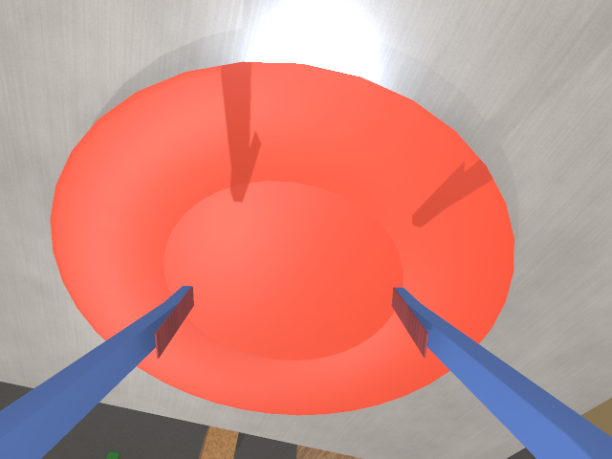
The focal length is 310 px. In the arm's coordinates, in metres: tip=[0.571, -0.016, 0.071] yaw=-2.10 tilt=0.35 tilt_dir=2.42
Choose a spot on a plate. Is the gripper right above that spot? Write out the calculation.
Plate: pixel (281, 233)
Where the gripper would land: (299, 243)
Offset right in the image ≈ -0.011 m
Offset up in the image ≈ 0.006 m
Image right, in the arm's axes = (cos(yaw), sin(yaw)) = (cos(-2.10), sin(-2.10)) = (-0.505, -0.863)
Image up, in the arm's axes = (-sin(yaw), cos(yaw)) = (0.863, -0.505)
Move = offset right × image right + offset up × image up = -0.011 × (-0.505, -0.863) + 0.006 × (0.863, -0.505) = (0.011, 0.006) m
Goal = tip + move = (0.571, -0.016) + (0.011, 0.006) = (0.582, -0.010) m
Distance to move = √(0.011² + 0.006²) = 0.013 m
Lined up (within 0.02 m)? 0.013 < 0.02, so yes
